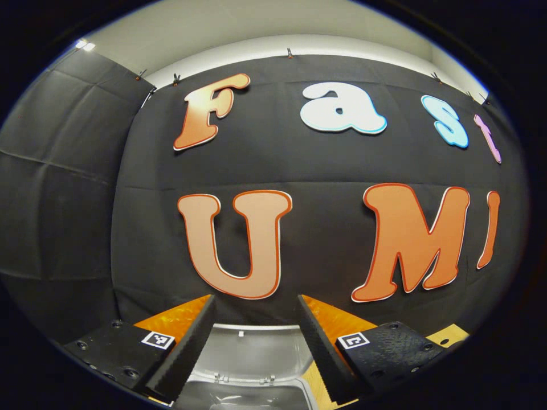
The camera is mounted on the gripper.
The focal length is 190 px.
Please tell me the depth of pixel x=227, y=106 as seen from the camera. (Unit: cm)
54.6 cm

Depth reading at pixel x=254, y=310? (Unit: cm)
44.2 cm

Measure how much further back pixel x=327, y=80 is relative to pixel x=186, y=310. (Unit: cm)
39.4 cm

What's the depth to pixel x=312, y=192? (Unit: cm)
42.8 cm

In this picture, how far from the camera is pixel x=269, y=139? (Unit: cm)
48.6 cm

